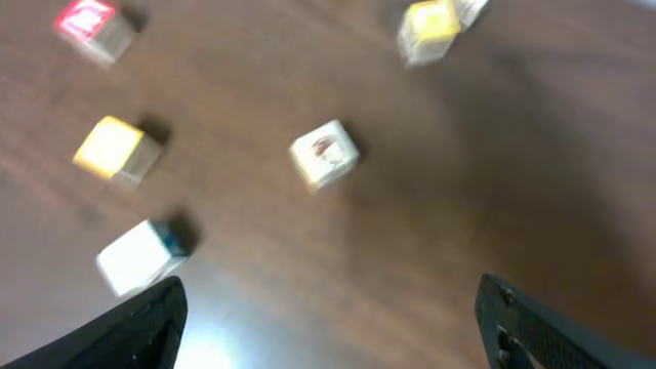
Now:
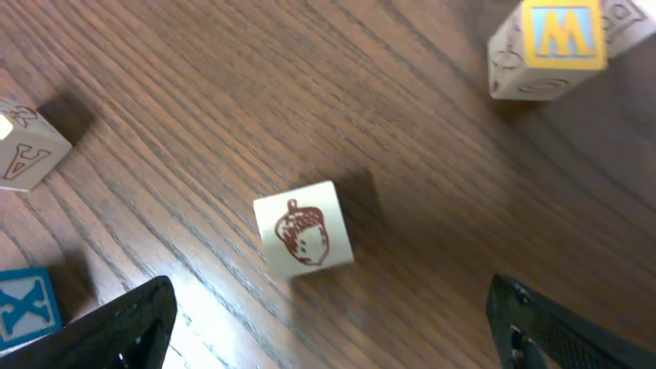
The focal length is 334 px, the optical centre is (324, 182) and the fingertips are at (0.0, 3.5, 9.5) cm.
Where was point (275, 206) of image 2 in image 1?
[307, 141]
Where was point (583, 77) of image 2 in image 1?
[450, 39]
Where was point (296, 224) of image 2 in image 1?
[322, 145]
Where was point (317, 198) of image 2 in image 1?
[331, 130]
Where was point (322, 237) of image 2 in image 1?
[339, 148]
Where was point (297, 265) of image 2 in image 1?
[328, 165]
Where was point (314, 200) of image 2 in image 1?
[329, 131]
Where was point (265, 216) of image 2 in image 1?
[301, 148]
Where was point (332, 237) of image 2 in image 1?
[345, 147]
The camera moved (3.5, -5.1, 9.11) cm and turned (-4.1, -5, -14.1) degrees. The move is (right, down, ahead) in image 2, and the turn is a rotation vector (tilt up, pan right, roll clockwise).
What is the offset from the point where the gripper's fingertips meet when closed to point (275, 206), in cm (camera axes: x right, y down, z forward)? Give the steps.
Match in image 1: (307, 141)
Lens distortion: small
Corrected for the turn = (307, 141) rotated by (4.1, 5, 14.1) degrees = (349, 117)
Disparity in y = 117 − 206 = -89 px
Pixels from centre = 117 − 182 = -65 px
Depth = (focal length × move down − pixels from centre × move ahead) / disparity = (334 × (-5.1) − (-65) × 9.11) / (-89) = (-1703.4 − (-592.15)) / (-89) = -1111.25 / (-89) = 12.5 cm
Right of the camera = (x − centre x) × depth / focal length = (275 − 324) × 12.5 / 334 = -1.8 cm
Down from the camera = (y − centre y) × depth / focal length = (206 − 182) × 12.5 / 334 = 0.9 cm
Offset = (right, down, depth) − fingertips = (-1.8, 0.9, 12.5) − (0.0, 3.5, 9.5) = (-1.8, -2.6, 3.0) cm
Would the fingertips close on that exact spot? no
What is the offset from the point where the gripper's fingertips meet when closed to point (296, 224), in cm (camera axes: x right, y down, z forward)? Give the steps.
Match in image 1: (322, 145)
Lens distortion: small
Corrected for the turn = (322, 145) rotated by (4.1, 5, 14.1) degrees = (363, 125)
Disparity in y = 125 − 224 = -99 px
Pixels from centre = 125 − 182 = -57 px
Depth = (focal length × move down − pixels from centre × move ahead) / disparity = (334 × (-5.1) − (-57) × 9.11) / (-99) = (-1703.4 − (-519.27)) / (-99) = -1184.13 / (-99) = 12.0 cm
Right of the camera = (x − centre x) × depth / focal length = (296 − 324) × 12.0 / 334 = -1.0 cm
Down from the camera = (y − centre y) × depth / focal length = (224 − 182) × 12.0 / 334 = 1.5 cm
Offset = (right, down, depth) − fingertips = (-1.0, 1.5, 12.0) − (0.0, 3.5, 9.5) = (-1.0, -2.0, 2.5) cm
Would the fingertips close on that exact spot? no
